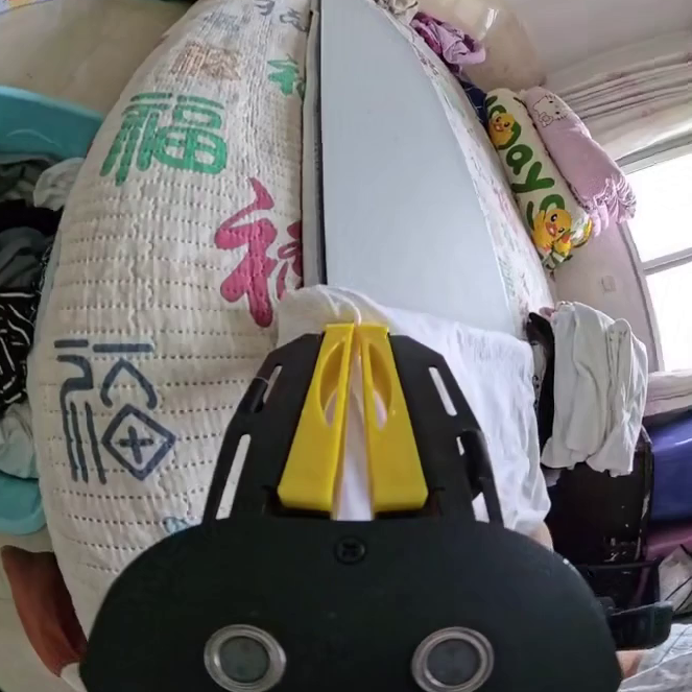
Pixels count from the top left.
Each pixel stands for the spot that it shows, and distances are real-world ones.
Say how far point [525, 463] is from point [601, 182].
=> I'd say 165.2 centimeters.
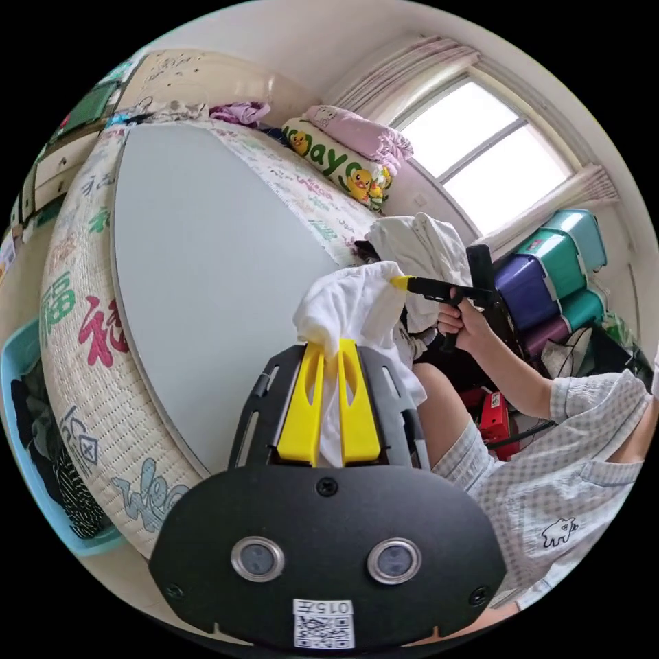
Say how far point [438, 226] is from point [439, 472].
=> I'd say 97.2 centimeters.
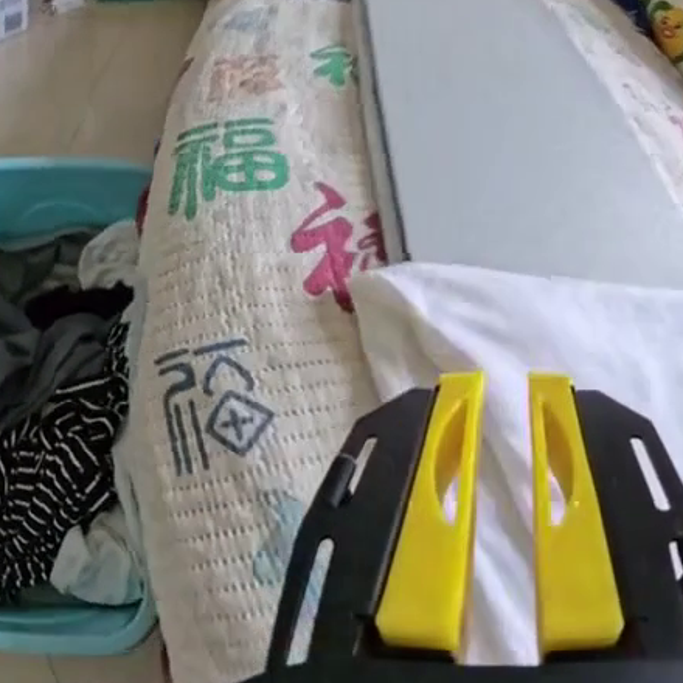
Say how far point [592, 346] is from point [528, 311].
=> I'd say 8.0 centimeters.
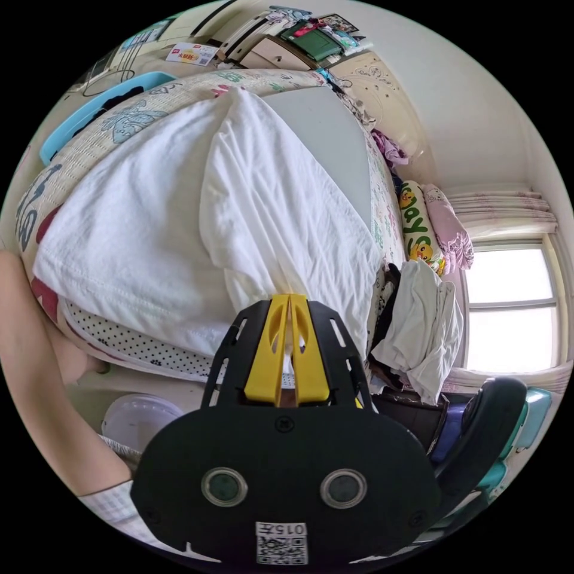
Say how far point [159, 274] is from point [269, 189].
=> I'd say 19.8 centimeters.
